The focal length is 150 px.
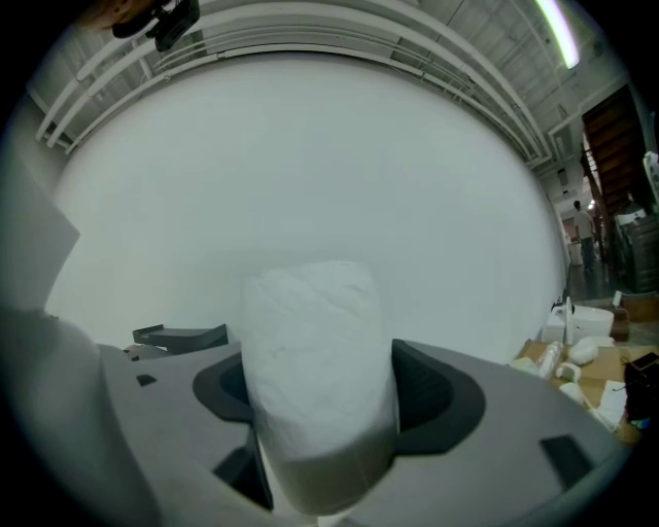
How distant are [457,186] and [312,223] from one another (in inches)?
17.46

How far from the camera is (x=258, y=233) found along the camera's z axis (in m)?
0.29

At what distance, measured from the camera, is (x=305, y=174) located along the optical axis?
0.31m

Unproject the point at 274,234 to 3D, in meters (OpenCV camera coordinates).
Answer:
(-0.114, -0.055, 0.292)

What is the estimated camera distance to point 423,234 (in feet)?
1.08

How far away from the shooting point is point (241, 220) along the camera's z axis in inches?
11.30

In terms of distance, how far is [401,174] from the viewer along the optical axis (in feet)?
1.11

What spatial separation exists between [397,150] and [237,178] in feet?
1.35

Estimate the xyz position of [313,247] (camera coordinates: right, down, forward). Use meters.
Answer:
(-0.036, -0.028, 0.297)

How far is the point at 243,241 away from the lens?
0.936ft

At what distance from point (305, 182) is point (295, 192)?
0.03m

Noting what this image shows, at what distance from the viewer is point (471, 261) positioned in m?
0.34

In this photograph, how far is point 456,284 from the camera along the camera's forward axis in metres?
0.33

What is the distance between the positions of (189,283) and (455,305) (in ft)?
2.04

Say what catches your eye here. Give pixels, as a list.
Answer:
- new roll (314, 341)
